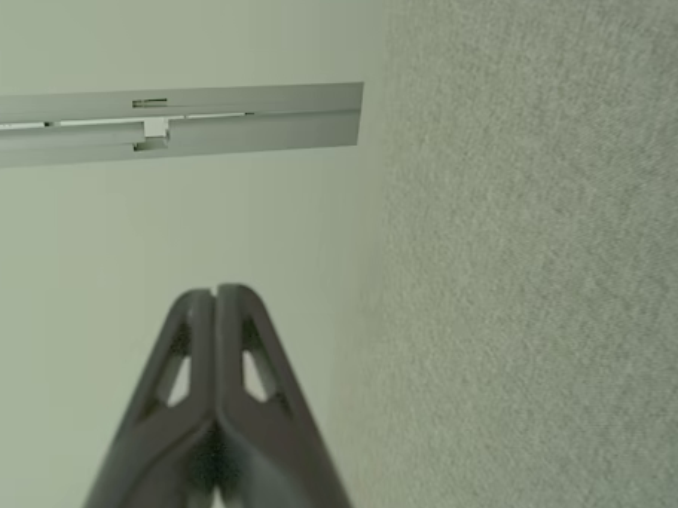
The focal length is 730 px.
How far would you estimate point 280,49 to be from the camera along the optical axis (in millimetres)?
723

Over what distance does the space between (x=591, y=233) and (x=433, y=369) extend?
12.4 cm

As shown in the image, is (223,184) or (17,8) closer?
(17,8)

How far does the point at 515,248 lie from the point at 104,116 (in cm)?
55.7

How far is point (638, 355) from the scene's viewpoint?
200 millimetres

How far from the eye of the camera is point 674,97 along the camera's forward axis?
18.2 cm

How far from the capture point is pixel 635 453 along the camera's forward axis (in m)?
0.205

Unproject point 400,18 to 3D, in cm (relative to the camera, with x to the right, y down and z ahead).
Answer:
(2.8, -10.8, 34.7)

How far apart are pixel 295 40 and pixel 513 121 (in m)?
0.512

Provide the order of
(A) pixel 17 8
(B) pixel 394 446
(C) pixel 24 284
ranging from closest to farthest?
1. (B) pixel 394 446
2. (A) pixel 17 8
3. (C) pixel 24 284

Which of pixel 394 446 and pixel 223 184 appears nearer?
pixel 394 446

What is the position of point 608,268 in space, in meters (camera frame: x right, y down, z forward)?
(0.069, 0.004, 0.208)

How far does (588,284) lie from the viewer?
0.709 feet

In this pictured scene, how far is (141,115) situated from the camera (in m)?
0.719

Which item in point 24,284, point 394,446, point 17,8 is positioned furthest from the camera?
point 24,284

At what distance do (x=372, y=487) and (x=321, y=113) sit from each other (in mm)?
446

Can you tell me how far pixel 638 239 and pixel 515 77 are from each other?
2.89 inches

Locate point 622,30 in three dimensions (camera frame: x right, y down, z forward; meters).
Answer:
(0.069, -0.055, 0.196)

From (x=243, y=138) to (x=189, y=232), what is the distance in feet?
0.411

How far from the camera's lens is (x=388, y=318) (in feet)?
1.236

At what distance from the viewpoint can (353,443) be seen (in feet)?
1.525

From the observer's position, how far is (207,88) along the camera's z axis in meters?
0.726
